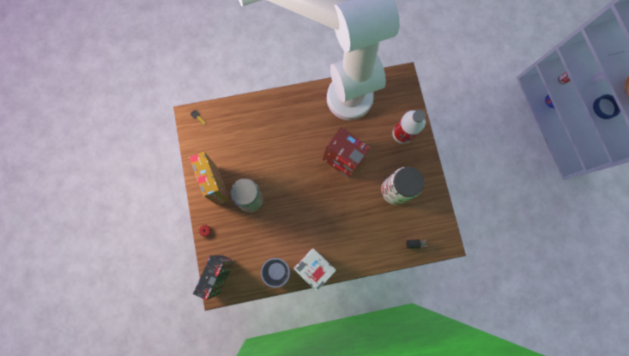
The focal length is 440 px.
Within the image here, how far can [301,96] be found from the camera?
4.178 ft

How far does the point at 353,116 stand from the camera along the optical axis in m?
1.235

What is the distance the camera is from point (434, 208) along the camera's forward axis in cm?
123.5

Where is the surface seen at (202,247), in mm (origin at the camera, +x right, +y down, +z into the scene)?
(-303, 189, 1186)

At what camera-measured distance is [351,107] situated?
4.061 feet

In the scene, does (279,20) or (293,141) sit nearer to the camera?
(293,141)

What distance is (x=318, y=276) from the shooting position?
106.7 cm

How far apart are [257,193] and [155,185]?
1082mm

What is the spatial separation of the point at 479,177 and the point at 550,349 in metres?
0.793

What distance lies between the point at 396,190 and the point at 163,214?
4.098ft

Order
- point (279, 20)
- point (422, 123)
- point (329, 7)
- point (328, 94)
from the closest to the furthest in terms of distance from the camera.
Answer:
point (329, 7) → point (422, 123) → point (328, 94) → point (279, 20)

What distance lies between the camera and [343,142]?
3.590 ft

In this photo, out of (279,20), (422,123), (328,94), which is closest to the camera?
(422,123)

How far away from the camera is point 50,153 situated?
1.985 metres

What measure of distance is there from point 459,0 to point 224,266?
187.2cm

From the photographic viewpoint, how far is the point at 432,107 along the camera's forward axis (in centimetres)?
211.2

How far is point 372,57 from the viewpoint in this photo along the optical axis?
3.248 feet

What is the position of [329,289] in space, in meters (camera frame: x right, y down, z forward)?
(0.064, 0.489, 1.942)

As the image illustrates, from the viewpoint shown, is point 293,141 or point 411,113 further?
point 293,141

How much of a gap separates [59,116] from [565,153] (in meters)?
2.373

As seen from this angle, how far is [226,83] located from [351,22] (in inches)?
52.14

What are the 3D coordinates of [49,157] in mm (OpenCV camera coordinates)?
(-1224, -95, 1982)
